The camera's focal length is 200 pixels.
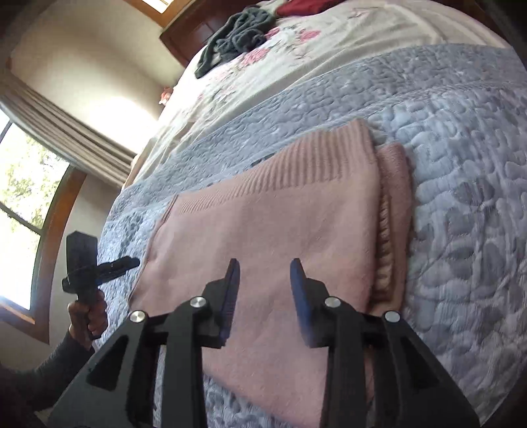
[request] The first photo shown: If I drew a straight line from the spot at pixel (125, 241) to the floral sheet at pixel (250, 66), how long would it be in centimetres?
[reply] 74.6 cm
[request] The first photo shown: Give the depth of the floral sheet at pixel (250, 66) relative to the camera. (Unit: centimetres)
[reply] 58.5 cm
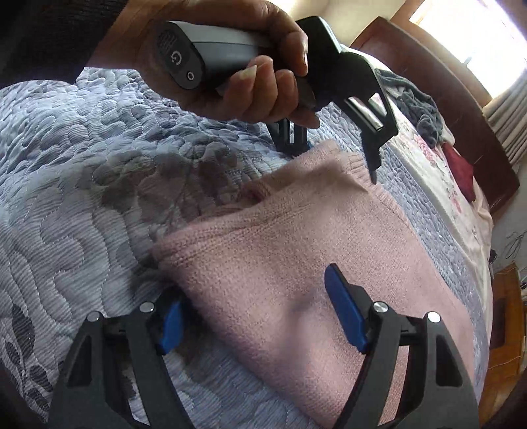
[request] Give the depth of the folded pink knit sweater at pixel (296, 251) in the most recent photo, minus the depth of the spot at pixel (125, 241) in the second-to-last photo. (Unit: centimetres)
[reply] -42.5 cm
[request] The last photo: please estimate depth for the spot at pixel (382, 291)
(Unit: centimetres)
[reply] 13.5 cm
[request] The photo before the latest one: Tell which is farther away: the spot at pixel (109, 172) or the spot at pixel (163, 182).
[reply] The spot at pixel (109, 172)
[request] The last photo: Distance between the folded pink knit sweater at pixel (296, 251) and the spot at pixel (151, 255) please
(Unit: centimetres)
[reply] 8.7 cm
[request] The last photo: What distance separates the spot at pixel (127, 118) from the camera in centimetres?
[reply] 12.6 cm
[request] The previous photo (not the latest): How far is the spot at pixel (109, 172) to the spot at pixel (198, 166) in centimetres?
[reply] 128.4 cm
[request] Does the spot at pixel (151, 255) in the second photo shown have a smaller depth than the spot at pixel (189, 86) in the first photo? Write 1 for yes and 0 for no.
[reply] 1
